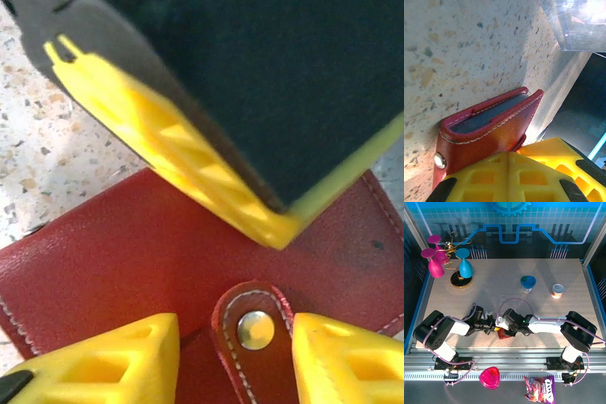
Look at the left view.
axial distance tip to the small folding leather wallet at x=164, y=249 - 1.2 cm
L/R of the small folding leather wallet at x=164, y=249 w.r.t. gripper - left
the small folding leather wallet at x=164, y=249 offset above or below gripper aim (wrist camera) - up by 1.7 cm
